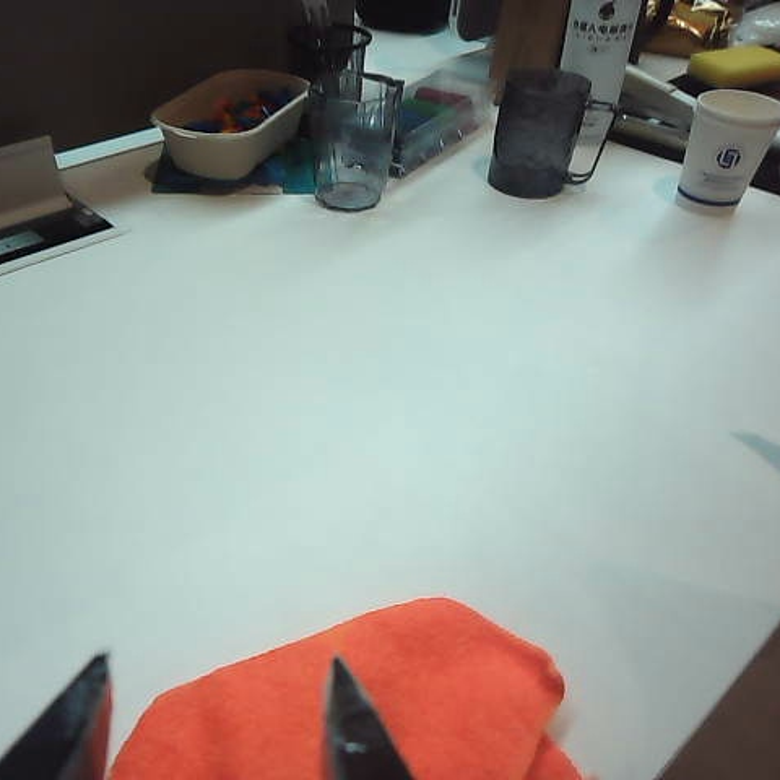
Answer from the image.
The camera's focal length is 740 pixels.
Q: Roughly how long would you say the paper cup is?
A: 10.1 cm
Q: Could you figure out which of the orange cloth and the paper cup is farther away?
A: The paper cup
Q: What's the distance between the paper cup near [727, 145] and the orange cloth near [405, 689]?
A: 56.7 cm
